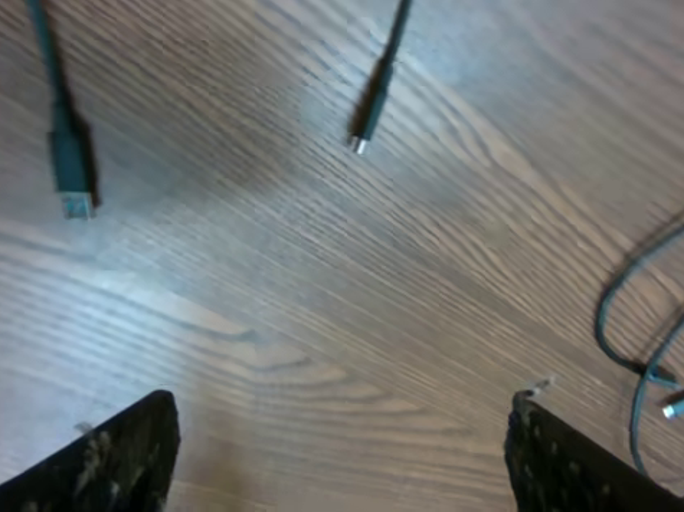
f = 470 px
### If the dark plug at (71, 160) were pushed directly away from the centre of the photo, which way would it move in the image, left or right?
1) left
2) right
1

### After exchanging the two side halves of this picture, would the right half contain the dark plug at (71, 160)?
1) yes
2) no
1

